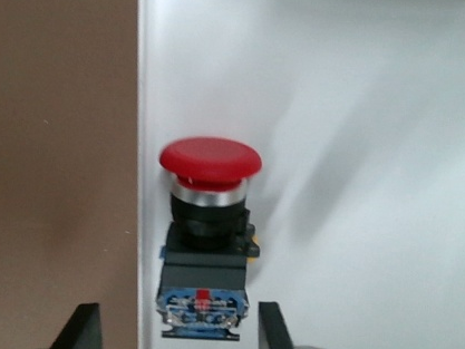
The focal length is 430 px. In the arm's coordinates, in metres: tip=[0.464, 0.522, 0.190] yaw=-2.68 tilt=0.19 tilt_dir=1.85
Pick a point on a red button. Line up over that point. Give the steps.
Red button: at (207, 229)
Spot straight below the gripper: (188, 240)
Gap right in the picture ≈ 0.010 m
Gap up in the picture ≈ 0.007 m
Picture right, in the arm's axes = (cos(yaw), sin(yaw)) = (cos(-2.68), sin(-2.68)) = (-0.895, -0.445)
Picture up, in the arm's axes = (-sin(yaw), cos(yaw)) = (0.445, -0.895)
Move = gap right × picture right + gap up × picture up = 0.010 × (-0.895, -0.445) + 0.007 × (0.445, -0.895) = (-0.006, -0.011) m
New position = tip + move = (0.464, 0.522) + (-0.006, -0.011) = (0.458, 0.511) m
Distance to move = √((-0.006)² + (-0.011)²) = 0.013 m
Lined up already (within 0.02 m)? 0.013 < 0.02, so yes
